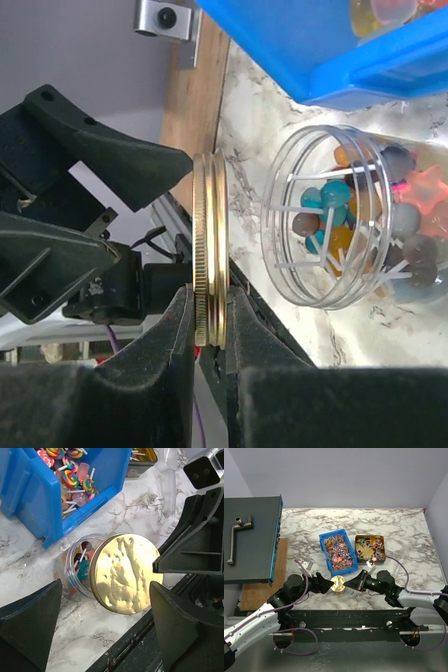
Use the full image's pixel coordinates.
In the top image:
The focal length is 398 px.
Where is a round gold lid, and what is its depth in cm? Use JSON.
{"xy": [211, 253], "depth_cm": 13.2}
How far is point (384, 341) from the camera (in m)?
0.21
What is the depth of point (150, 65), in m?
0.62
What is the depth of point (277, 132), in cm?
32.5
